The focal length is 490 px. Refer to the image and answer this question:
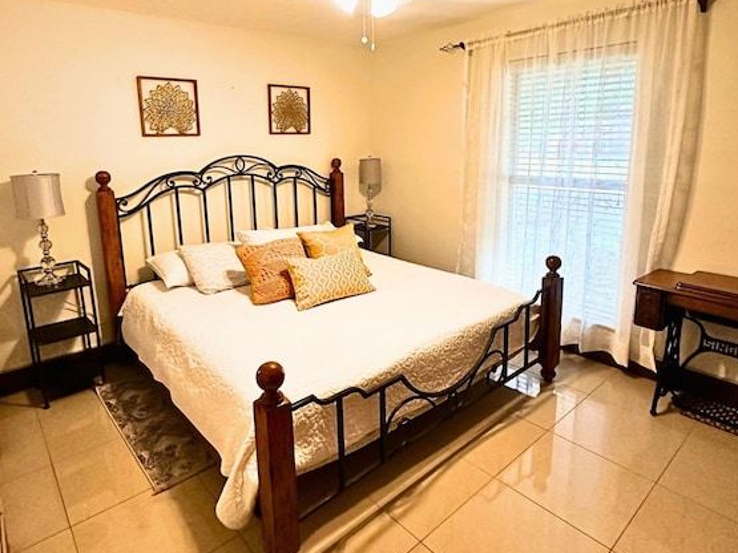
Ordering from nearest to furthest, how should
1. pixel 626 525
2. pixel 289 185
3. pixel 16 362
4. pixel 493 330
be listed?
pixel 626 525 < pixel 493 330 < pixel 16 362 < pixel 289 185

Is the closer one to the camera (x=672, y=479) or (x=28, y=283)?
(x=672, y=479)

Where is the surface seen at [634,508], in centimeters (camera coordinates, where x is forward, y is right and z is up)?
(210, 115, -100)

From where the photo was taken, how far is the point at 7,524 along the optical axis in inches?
78.6

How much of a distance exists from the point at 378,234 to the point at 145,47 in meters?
2.42

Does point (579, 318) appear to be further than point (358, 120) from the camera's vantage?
No

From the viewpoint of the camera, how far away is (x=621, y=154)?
3003 mm

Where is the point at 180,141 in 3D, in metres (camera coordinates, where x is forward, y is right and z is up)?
(3.44, -1.34, 0.96)

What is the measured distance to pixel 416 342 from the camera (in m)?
2.26

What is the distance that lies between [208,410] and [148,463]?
2.18 ft

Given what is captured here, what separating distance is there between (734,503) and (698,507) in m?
0.17

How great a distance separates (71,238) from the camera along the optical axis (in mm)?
3118

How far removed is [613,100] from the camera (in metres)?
2.98

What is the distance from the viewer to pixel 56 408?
286 centimetres

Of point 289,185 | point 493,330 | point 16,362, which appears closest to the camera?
point 493,330

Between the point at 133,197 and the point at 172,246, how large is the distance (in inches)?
17.0

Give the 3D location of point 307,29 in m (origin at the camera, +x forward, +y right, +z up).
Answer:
(3.69, -0.46, 1.86)

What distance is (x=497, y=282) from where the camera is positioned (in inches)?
150

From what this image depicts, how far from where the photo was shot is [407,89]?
4196 mm

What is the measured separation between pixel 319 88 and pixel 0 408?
10.6 ft

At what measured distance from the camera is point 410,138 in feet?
14.0

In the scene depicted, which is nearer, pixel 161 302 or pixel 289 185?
pixel 161 302

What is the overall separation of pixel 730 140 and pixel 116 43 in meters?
3.63
